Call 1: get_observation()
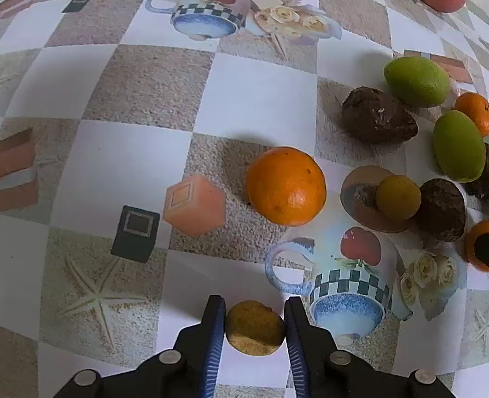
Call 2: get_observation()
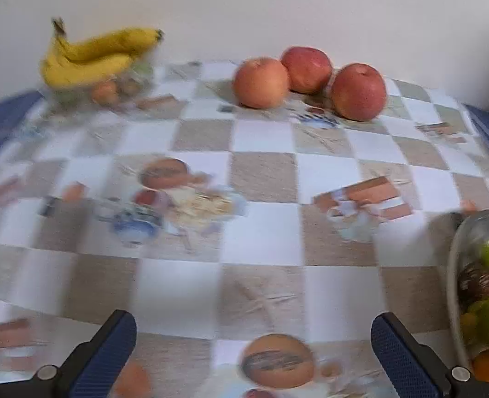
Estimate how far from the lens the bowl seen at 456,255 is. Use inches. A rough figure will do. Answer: The bowl seen at 456,255 sits about 7 inches away.
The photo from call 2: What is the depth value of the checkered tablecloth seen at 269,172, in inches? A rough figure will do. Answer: The checkered tablecloth seen at 269,172 sits about 11 inches away.
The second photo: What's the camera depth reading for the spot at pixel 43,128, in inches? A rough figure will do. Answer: The camera is 14 inches from the spot at pixel 43,128.
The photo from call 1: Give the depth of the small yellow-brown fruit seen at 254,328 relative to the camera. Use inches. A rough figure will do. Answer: Depth: 4 inches.
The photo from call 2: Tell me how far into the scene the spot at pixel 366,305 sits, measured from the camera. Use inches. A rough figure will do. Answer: Depth: 8 inches.
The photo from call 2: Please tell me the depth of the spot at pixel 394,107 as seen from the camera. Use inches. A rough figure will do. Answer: Approximately 15 inches.
